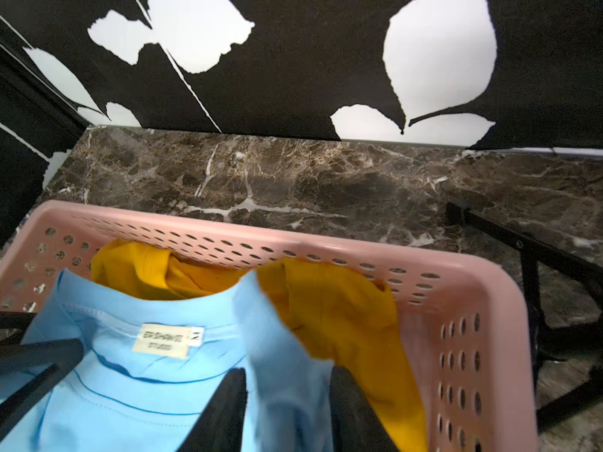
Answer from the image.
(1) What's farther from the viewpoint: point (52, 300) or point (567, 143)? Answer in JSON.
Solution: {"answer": "point (567, 143)"}
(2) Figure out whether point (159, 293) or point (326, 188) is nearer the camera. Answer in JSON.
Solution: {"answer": "point (159, 293)"}
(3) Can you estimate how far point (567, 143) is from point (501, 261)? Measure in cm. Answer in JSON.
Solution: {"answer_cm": 11.0}
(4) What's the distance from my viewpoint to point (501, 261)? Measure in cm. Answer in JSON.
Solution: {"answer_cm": 19.0}
